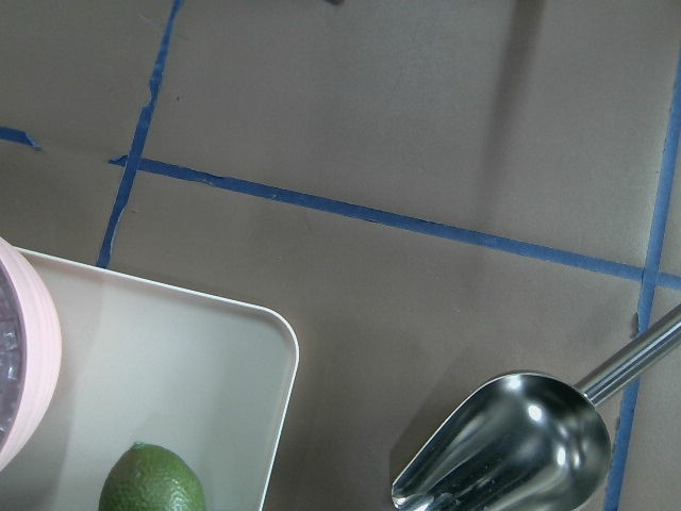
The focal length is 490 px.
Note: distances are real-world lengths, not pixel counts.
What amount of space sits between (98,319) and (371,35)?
1.004 ft

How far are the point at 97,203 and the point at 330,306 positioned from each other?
0.650 feet

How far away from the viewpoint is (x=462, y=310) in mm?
368

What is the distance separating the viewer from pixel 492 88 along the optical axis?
386 mm

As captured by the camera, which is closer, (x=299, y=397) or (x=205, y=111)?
(x=299, y=397)

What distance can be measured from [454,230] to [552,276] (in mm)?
80

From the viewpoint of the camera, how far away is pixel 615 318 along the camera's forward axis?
0.365m

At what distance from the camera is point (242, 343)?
0.365 meters

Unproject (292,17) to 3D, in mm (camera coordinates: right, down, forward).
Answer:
(-40, -191, 397)

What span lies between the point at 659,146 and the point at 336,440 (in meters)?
0.332

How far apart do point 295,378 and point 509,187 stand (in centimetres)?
21.7

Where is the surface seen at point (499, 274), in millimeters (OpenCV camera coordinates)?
(119, 15, 370)

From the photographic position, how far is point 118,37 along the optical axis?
0.399 m

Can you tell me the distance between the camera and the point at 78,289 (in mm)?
372

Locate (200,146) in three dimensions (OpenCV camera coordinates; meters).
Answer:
(-0.111, -0.084, 0.387)

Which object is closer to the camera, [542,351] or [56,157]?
[542,351]

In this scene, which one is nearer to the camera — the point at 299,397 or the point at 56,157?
the point at 299,397

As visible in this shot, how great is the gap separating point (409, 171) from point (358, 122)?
0.056 meters

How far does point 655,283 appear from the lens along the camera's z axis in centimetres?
36.7

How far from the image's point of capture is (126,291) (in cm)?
37.1

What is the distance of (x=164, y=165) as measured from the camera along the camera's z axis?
1.265 feet
